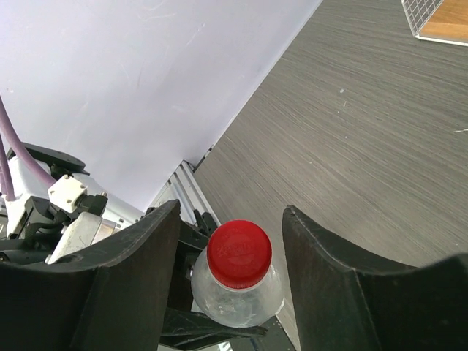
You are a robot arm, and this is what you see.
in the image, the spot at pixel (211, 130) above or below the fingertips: above
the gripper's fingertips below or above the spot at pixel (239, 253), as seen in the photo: above
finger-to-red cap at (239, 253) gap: 25 mm
